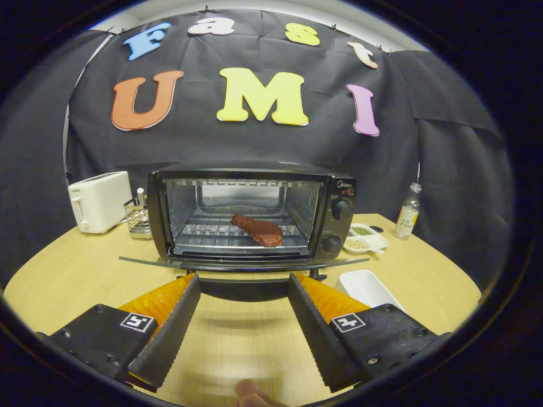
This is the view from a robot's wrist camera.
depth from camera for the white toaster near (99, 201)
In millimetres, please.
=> It's roughly 303mm from the lens.
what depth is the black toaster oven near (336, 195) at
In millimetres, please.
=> I'd say 277mm.
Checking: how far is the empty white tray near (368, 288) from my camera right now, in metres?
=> The empty white tray near (368, 288) sits about 0.238m away.
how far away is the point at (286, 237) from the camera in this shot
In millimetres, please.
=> I'd say 361mm.
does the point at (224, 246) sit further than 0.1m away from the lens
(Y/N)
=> Y
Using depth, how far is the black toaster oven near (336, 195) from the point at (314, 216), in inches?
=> It's about 2.2in.
